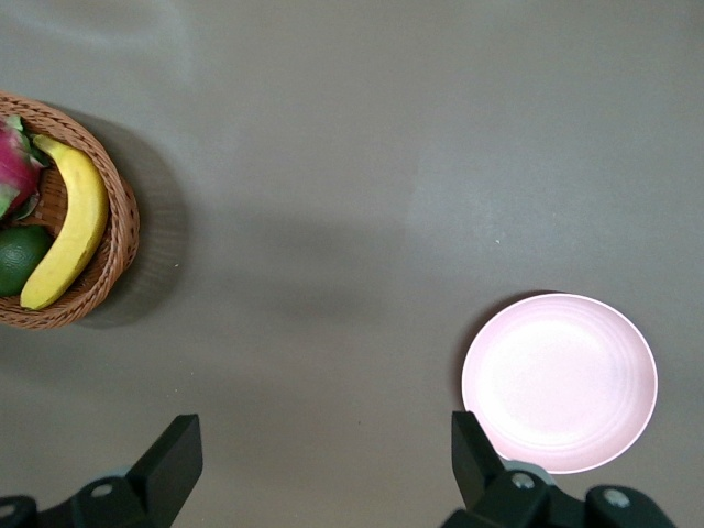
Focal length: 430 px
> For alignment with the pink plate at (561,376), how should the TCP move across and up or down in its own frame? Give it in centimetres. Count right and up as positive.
[+24.0, -9.6]
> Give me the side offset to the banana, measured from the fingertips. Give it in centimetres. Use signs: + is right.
-29.7
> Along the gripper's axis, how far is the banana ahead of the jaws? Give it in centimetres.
31.4
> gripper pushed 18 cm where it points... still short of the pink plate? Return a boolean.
True
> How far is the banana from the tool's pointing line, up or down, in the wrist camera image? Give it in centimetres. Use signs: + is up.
+4.5
